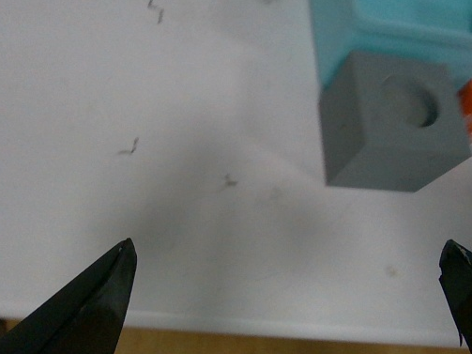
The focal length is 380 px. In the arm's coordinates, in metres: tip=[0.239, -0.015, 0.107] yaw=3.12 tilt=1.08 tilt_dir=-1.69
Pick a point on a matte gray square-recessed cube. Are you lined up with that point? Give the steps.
Matte gray square-recessed cube: at (393, 129)
Where the gripper would land if lowered straight down: (200, 335)
Offset right in the image ≈ 0.123 m
Offset up in the image ≈ 0.135 m
Image right, in the arm's axes = (cos(yaw), sin(yaw)) = (cos(3.12), sin(3.12)) = (-1.000, 0.022)
Image up, in the arm's axes = (-sin(yaw), cos(yaw)) = (-0.022, -1.000)
Move = offset right × image right + offset up × image up = 0.123 × (-1.000, 0.022) + 0.135 × (-0.022, -1.000) = (-0.126, -0.132) m
Target = tip + move = (0.239, -0.015) + (-0.126, -0.132) = (0.113, -0.147) m
Distance to move = √((-0.126)² + (-0.132)²) = 0.182 m
Lined up (within 0.02 m)? 0.182 ≥ 0.02, so no
